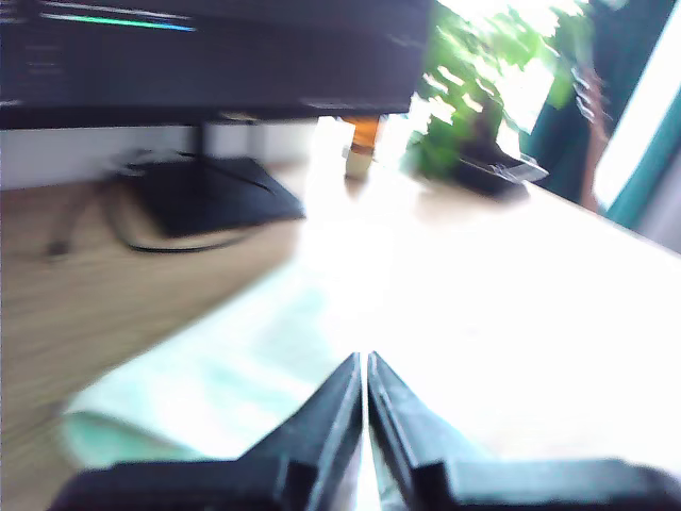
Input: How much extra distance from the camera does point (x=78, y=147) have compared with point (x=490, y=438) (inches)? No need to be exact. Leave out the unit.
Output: 8
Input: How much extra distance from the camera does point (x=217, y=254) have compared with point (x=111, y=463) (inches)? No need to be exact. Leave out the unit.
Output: 8
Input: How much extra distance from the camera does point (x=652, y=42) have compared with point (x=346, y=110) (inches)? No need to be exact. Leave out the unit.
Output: 46
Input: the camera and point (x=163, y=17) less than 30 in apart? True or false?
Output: true
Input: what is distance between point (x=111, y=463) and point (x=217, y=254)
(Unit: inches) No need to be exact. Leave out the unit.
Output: 9
